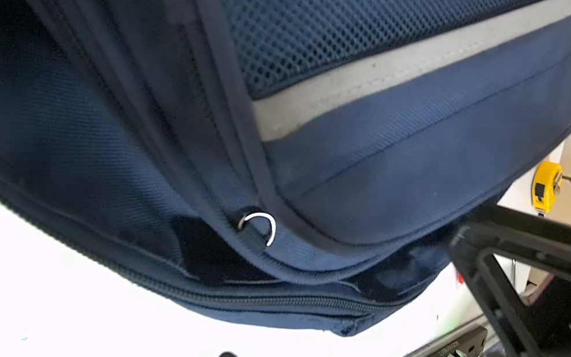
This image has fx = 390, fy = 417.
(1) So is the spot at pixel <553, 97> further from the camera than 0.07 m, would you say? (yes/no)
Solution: Yes
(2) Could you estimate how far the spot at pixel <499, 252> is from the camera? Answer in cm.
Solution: 14.0
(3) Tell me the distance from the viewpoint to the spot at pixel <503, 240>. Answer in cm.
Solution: 14.1
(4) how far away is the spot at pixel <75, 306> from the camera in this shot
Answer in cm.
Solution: 18.1
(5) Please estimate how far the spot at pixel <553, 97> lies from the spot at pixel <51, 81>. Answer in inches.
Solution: 7.6
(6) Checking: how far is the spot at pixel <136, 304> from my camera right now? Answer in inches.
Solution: 7.7
